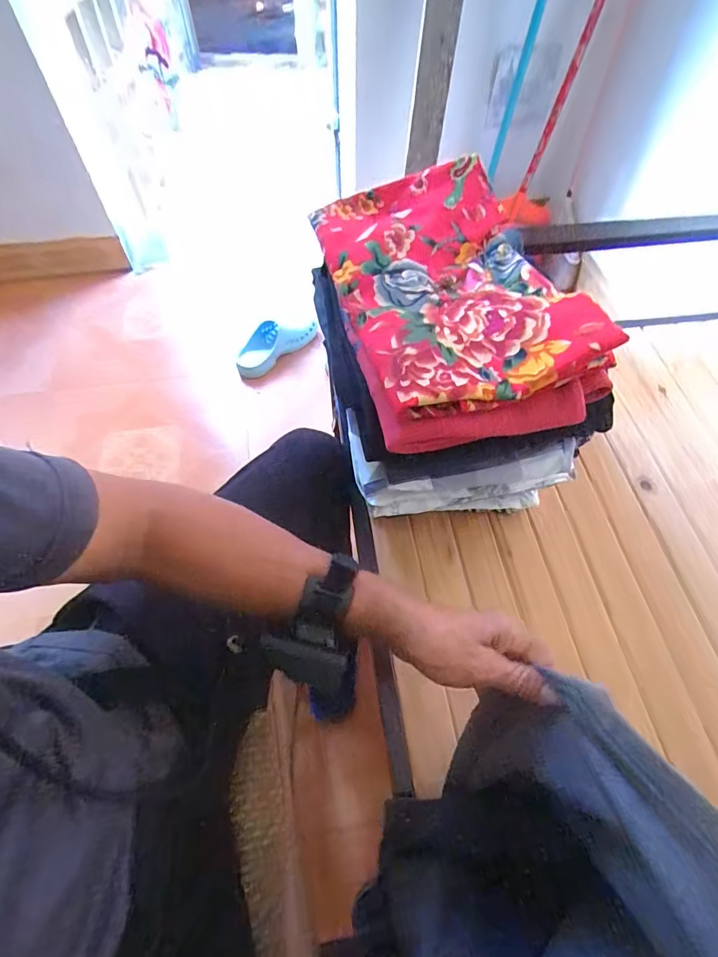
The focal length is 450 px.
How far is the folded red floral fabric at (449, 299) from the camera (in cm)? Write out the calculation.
Edges: (386, 392), (606, 313)
Actual size across the line of sight: about 23.0 cm
Apparent size = sqrt((606 - 386)^2 + (392 - 313)^2) = 234 px
Depth = focal length * actual size / apparent size = 450 * 23.0 / 234 = 44.2 cm
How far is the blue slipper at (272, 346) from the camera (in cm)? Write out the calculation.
Edges: (240, 376), (315, 321)
Actual size across the line of sight: about 25.6 cm
Apparent size = sqrt((315 - 240)^2 + (376 - 321)^2) = 93 px
Depth = focal length * actual size / apparent size = 450 * 25.6 / 93 = 123.9 cm
